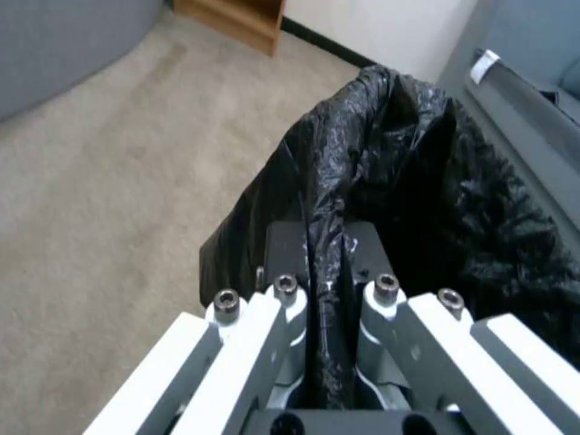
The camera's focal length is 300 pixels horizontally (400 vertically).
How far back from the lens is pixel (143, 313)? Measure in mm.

The depth is 440 mm.

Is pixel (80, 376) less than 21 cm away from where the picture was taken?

no

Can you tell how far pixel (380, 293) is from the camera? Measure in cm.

Close to 8.6 cm.

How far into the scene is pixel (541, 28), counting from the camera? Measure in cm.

Its depth is about 121.8 cm.

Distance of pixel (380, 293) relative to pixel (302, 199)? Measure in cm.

Looks like 5.5 cm.

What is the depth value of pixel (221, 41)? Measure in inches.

Roughly 43.5 in from the viewpoint.

